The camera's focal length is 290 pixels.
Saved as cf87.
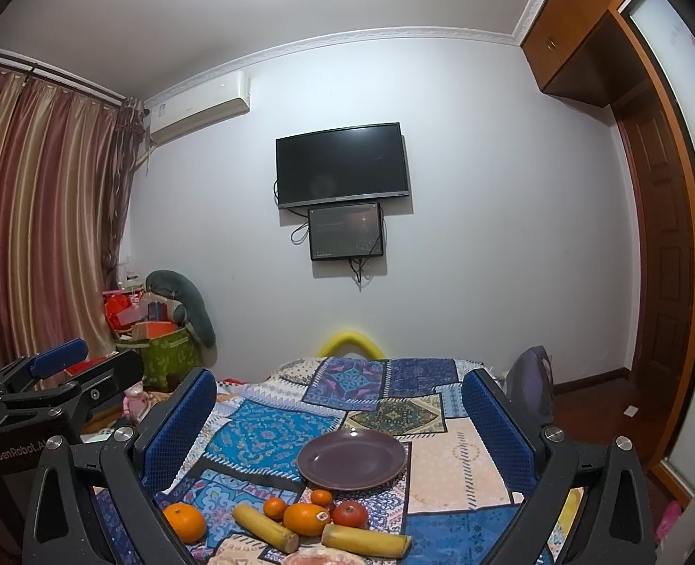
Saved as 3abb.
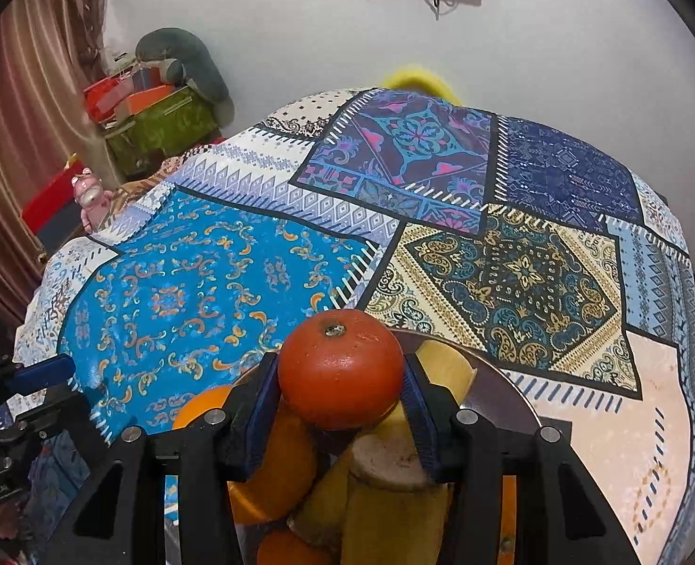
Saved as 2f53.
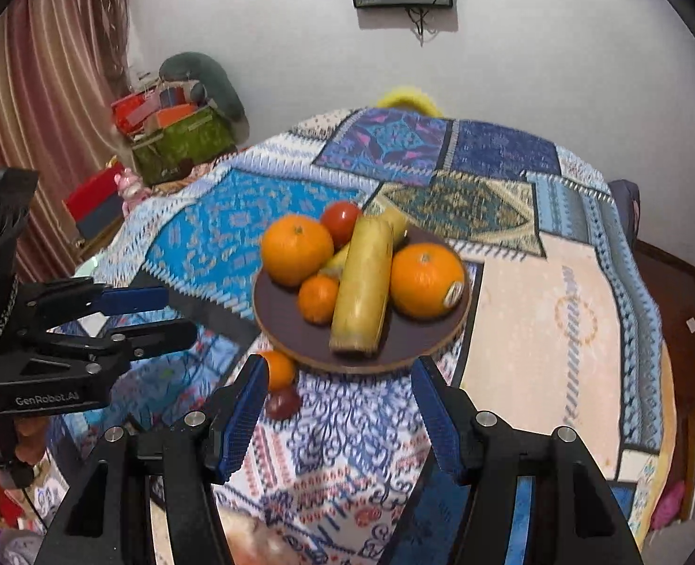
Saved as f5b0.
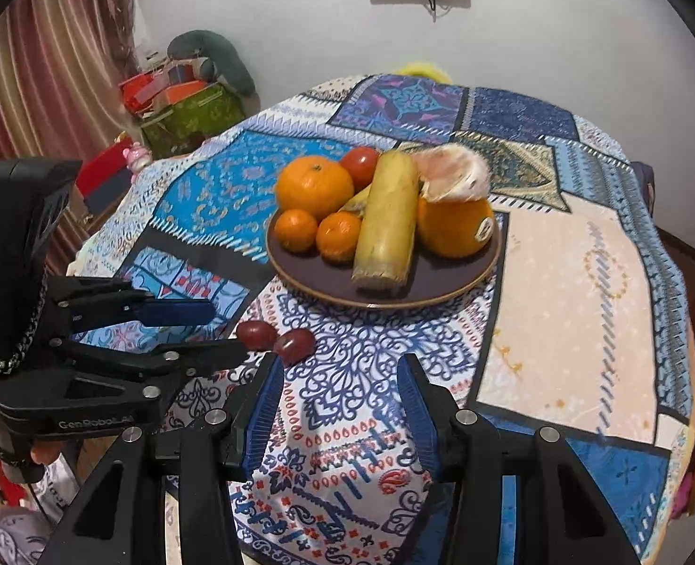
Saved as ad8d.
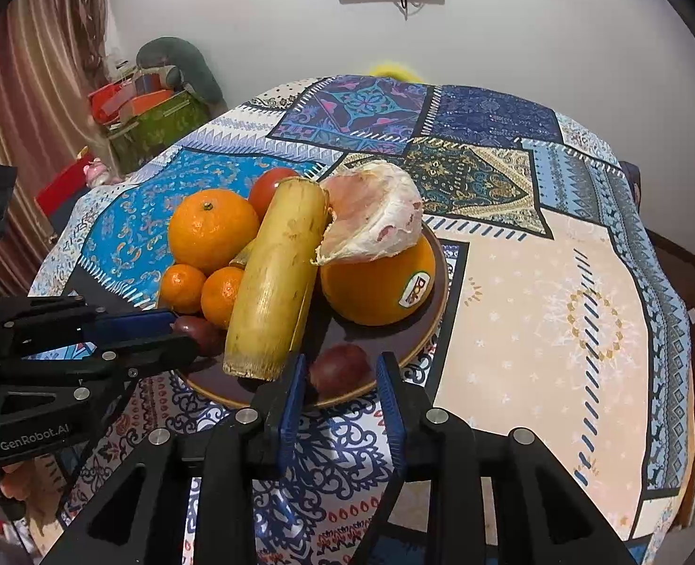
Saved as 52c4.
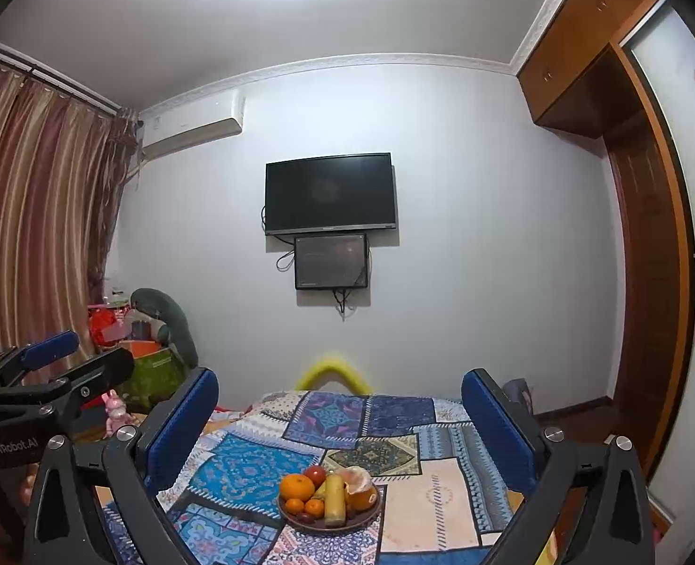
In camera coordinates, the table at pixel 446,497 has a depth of 0.4 m.
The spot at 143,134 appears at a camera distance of 1.7 m.
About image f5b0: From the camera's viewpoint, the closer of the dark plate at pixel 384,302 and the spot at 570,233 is the dark plate at pixel 384,302.
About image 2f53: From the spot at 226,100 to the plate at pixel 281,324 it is 1.5 m.
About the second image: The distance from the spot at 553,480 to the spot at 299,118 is 0.4 m.
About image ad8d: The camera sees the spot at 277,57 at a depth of 1.0 m.
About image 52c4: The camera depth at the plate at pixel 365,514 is 0.4 m.
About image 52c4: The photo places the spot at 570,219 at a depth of 1.5 m.
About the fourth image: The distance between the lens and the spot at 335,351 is 0.2 m.
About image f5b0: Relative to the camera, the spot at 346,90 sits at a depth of 0.5 m.
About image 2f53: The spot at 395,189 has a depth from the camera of 0.4 m.
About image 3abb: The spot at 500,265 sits 0.2 m from the camera.
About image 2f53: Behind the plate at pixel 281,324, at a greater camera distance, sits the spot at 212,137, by 1.1 m.
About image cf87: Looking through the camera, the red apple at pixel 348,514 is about 0.3 m away.
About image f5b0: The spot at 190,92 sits 1.1 m from the camera.
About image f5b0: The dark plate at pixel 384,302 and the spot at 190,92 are 1.6 m apart.
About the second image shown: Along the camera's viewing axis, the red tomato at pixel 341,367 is 0.1 m out.
